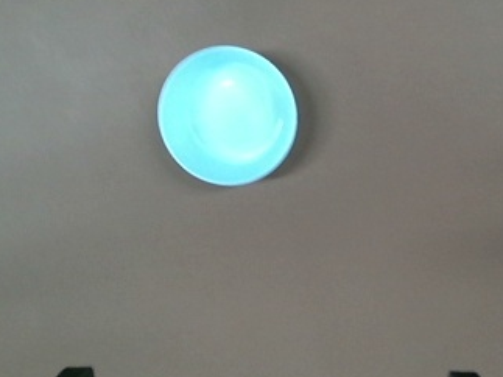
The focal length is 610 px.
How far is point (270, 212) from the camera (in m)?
0.58
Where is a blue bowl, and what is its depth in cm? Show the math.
Location: (228, 117)
Endpoints: (177, 65), (277, 165)
Apparent size = √((277 - 177)² + (165 - 65)²) = 141 px
Physical size ≈ 12.5 cm
Depth = focal length · physical size / apparent size = 610 · 12.5 / 141 = 54.1 cm
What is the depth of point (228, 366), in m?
0.60
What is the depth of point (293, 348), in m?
0.59
